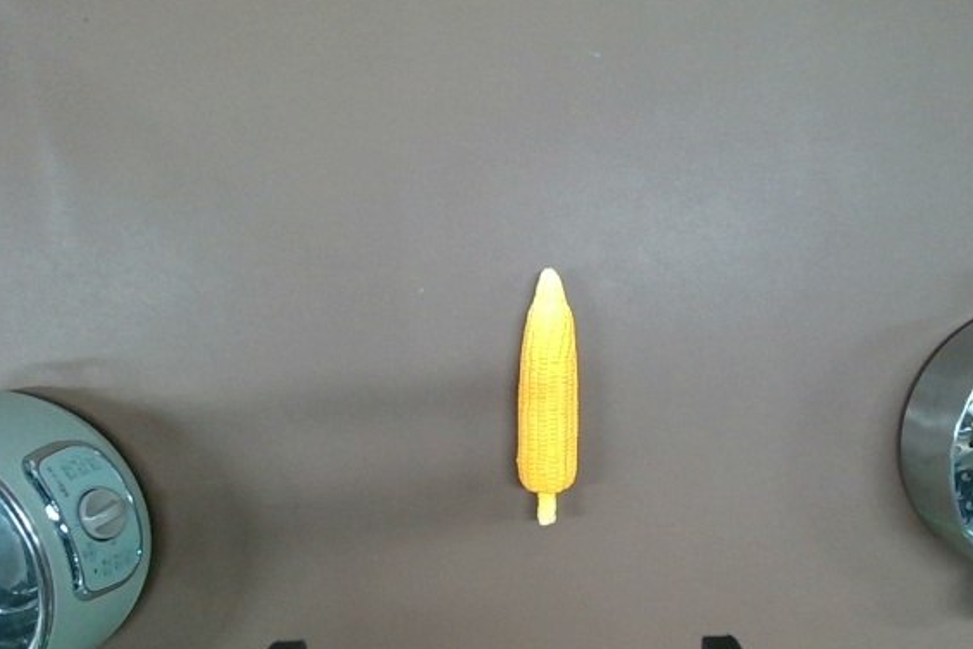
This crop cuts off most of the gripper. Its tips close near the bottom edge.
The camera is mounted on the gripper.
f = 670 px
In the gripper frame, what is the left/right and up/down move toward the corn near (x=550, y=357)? 1.3 centimeters right / 5.4 centimeters up
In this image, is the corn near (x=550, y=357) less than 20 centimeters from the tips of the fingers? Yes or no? no
